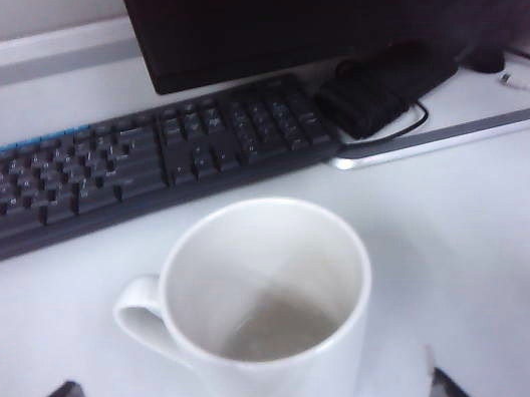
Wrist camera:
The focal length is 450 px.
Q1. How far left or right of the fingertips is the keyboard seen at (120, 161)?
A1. Estimate: 5.8 in to the left.

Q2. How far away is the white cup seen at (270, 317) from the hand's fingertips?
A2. Around 7.1 in to the white cup seen at (270, 317).

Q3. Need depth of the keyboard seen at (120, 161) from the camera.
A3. Close to 15.7 in.

